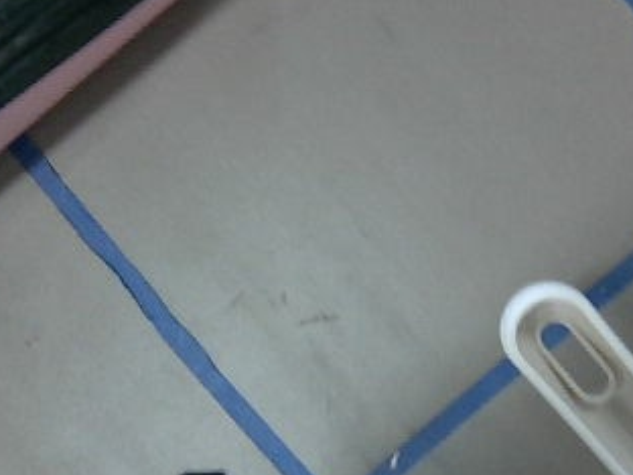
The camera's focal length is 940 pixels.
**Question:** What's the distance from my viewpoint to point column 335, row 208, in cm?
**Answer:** About 39.7 cm from the camera.

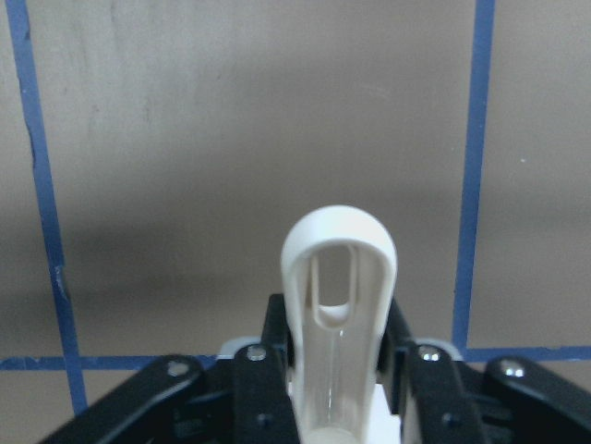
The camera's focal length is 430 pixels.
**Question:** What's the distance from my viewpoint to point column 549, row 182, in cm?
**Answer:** About 24.1 cm from the camera.

